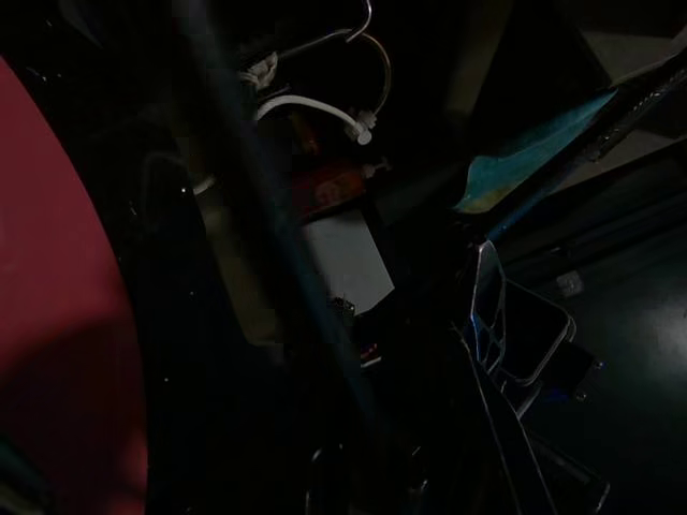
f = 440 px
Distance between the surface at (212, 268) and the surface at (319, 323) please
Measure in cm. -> Estimated: 9.5 cm.
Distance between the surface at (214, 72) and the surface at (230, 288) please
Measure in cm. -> Estimated: 10.4 cm.
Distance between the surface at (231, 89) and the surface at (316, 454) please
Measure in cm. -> Estimated: 5.5 cm.
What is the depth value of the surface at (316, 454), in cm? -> That's 6.6 cm.
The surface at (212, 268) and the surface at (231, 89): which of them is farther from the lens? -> That would be the surface at (212, 268).
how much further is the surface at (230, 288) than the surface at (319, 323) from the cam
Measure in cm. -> The surface at (230, 288) is 8.5 cm farther back.
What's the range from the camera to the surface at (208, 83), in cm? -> Close to 5.7 cm.
